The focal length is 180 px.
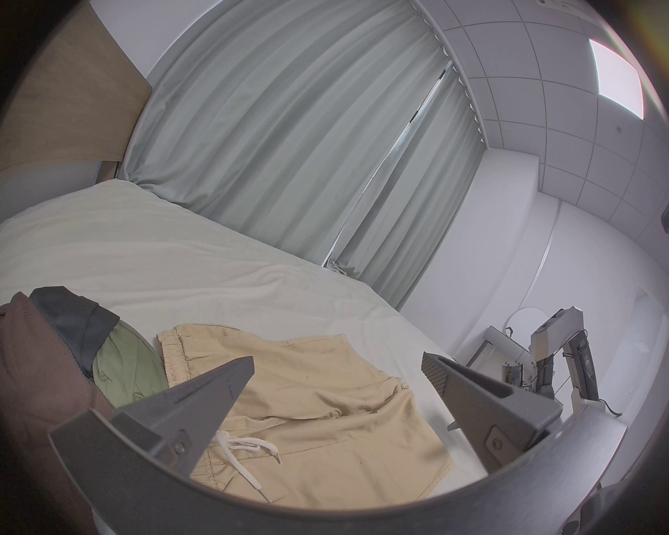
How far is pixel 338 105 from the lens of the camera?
0.891 m

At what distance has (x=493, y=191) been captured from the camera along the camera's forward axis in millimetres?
1756

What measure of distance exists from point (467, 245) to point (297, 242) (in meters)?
2.006

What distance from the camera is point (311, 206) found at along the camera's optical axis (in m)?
1.152

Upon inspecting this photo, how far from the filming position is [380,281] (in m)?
1.867

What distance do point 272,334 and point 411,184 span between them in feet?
5.184

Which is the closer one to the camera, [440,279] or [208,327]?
[208,327]

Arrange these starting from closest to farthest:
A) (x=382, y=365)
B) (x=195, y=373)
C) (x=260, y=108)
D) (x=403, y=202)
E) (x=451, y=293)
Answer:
1. (x=195, y=373)
2. (x=382, y=365)
3. (x=260, y=108)
4. (x=403, y=202)
5. (x=451, y=293)

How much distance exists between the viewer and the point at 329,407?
0.246 metres

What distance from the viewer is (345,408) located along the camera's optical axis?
0.845 ft

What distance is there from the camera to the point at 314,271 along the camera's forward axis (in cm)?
114.1

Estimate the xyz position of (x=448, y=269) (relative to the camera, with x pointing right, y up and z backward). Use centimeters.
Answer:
(140.2, -2.4, -198.9)

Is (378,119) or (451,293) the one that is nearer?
(378,119)

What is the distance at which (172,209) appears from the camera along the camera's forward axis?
644 millimetres

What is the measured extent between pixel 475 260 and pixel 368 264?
53.95 inches

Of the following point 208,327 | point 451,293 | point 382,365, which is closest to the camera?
point 208,327

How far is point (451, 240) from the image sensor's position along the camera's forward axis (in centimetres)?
201.7

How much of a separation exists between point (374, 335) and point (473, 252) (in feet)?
6.443

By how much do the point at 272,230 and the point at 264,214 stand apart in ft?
0.384

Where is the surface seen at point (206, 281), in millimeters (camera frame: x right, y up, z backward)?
(-322, -34, -396)

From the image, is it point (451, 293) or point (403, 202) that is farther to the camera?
point (451, 293)

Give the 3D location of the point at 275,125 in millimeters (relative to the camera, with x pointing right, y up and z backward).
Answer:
(-331, 801, -832)

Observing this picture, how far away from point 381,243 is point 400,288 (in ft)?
2.406
